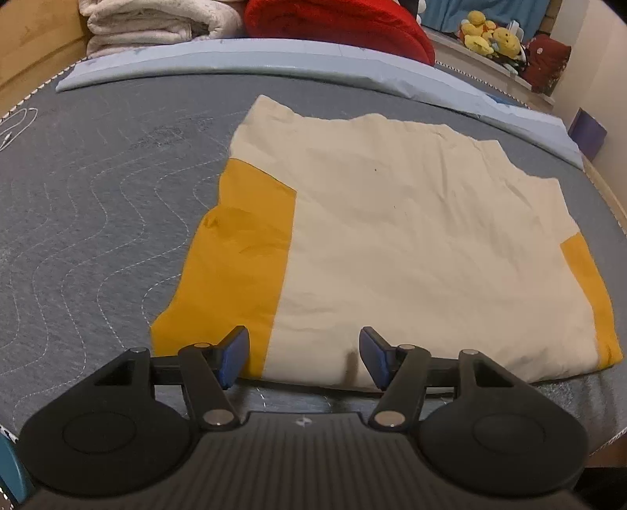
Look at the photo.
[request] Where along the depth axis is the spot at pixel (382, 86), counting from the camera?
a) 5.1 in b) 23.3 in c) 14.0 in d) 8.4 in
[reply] b
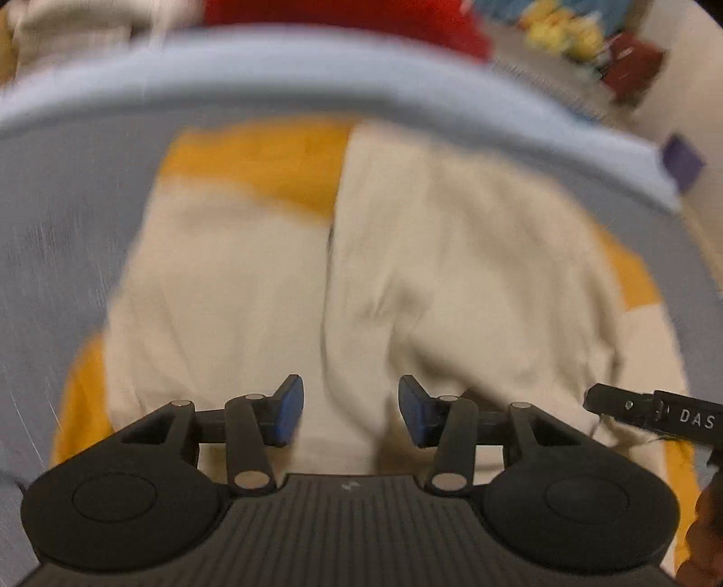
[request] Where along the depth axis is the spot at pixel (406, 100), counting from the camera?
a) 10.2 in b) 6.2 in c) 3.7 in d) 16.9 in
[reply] d
